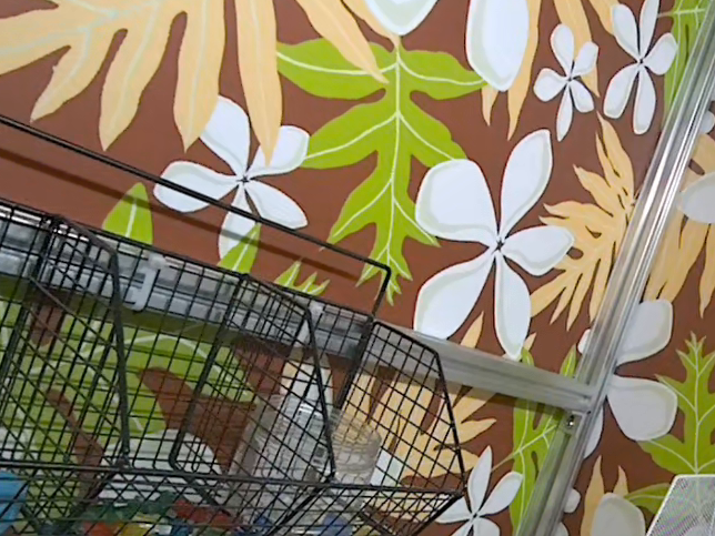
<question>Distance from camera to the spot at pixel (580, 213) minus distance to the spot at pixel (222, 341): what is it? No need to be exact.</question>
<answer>223 millimetres</answer>
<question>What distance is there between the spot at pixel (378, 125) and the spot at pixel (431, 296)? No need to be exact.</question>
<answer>148 millimetres</answer>
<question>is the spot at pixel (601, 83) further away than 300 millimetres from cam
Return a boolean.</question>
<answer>True</answer>
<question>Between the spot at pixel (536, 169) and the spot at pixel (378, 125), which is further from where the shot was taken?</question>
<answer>The spot at pixel (536, 169)</answer>
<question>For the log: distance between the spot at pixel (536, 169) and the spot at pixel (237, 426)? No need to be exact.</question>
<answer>338 millimetres</answer>
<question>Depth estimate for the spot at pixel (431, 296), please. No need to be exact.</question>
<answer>658 millimetres</answer>
